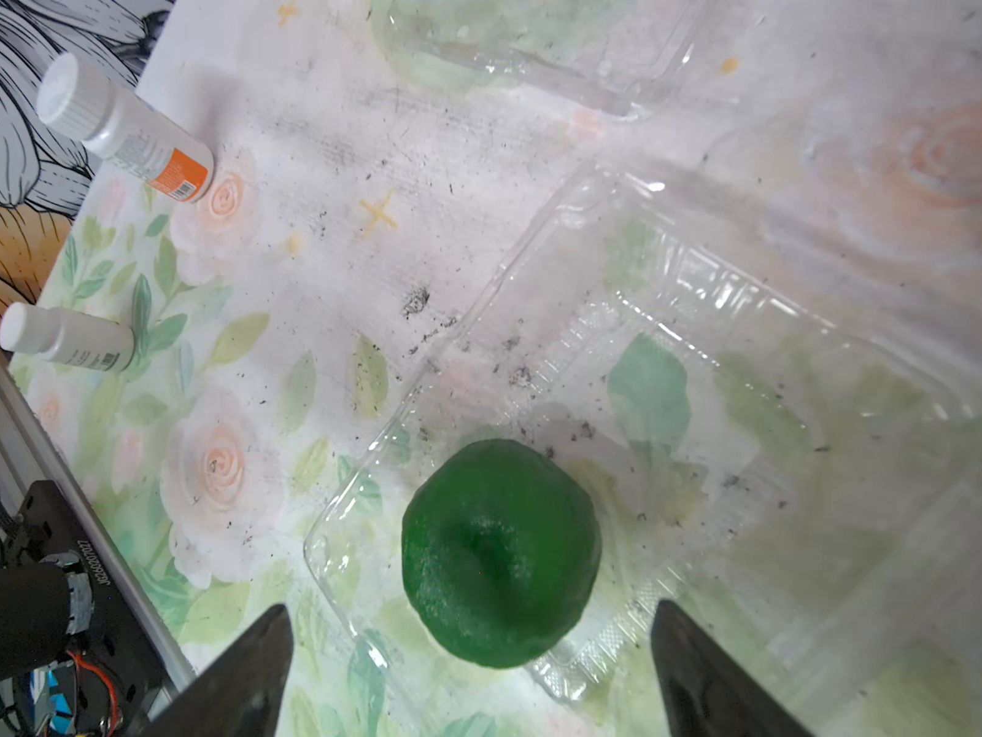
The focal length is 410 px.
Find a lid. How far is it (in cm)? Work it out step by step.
Pixel: (72, 105)
Edge pixels: (55, 129), (92, 66)
Apparent span = √((92 - 55)² + (129 - 66)²) = 73 px
Actual span ≈ 3.9 cm
Depth = focal length · actual span / apparent span = 410 · 3.9 / 73 = 21.9 cm
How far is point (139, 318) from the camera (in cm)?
30.9
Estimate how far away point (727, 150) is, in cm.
17.0
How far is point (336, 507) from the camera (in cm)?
22.0
